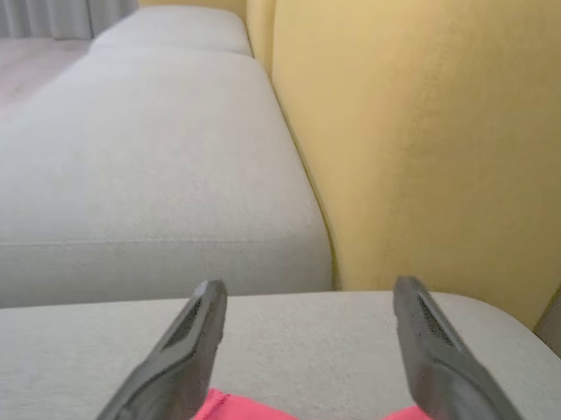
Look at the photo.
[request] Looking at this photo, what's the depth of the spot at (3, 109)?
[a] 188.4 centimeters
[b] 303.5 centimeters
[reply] a
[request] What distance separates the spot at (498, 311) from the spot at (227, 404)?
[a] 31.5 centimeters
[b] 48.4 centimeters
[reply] a
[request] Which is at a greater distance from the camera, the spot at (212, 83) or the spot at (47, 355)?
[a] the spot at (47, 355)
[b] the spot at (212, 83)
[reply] b
